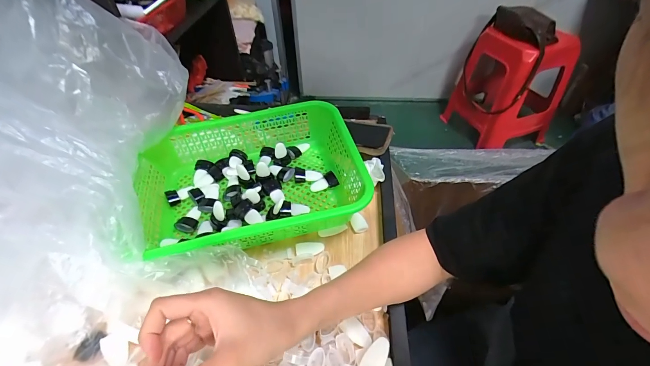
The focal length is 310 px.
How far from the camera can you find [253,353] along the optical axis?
0.798 ft

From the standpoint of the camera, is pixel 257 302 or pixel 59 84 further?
pixel 59 84

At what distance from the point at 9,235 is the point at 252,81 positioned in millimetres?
1306

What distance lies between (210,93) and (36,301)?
3.716ft

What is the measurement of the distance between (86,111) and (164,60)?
155mm

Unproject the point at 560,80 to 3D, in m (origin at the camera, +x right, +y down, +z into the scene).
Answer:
(1.100, -0.477, 1.426)

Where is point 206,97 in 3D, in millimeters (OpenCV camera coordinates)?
(-505, -365, 1304)

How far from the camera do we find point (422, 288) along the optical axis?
372 millimetres

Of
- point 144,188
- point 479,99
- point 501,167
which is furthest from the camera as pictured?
point 479,99

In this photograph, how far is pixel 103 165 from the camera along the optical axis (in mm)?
350

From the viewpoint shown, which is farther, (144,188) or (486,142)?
(486,142)

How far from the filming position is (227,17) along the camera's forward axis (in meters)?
1.432

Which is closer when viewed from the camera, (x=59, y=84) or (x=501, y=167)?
(x=59, y=84)

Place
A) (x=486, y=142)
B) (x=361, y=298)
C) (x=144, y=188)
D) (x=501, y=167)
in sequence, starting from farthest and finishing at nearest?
(x=486, y=142) → (x=501, y=167) → (x=144, y=188) → (x=361, y=298)

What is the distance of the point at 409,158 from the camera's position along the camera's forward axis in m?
0.709

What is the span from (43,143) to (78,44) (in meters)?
0.188

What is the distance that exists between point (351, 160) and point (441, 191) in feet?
0.949

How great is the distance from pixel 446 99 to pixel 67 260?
2178 millimetres

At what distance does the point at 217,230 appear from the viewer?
1.603 feet

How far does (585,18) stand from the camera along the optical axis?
1.373 meters

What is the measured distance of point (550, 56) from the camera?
1.308 metres

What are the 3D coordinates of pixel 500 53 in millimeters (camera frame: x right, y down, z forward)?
(749, -551, 1305)

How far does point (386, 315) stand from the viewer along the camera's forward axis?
1.290 feet
